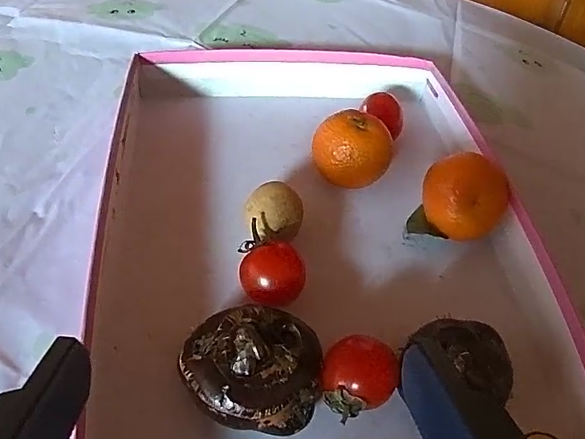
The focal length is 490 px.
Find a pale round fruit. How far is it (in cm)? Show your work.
Location: (273, 205)
Endpoints: (244, 207), (303, 212)
Apparent size = sqrt((303 - 244)^2 + (212 - 207)^2) = 59 px
True size ≈ 2.5 cm
Distance from the camera = focal length * true size / apparent size = 490 * 2.5 / 59 = 20.8 cm
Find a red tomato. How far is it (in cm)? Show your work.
Location: (273, 274)
Endpoints: (239, 274), (305, 274)
Apparent size = 305 - 239 = 66 px
True size ≈ 2.5 cm
Distance from the camera = focal length * true size / apparent size = 490 * 2.5 / 66 = 18.6 cm
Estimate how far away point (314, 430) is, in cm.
16.3
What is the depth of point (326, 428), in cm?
16.3
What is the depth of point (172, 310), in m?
0.193
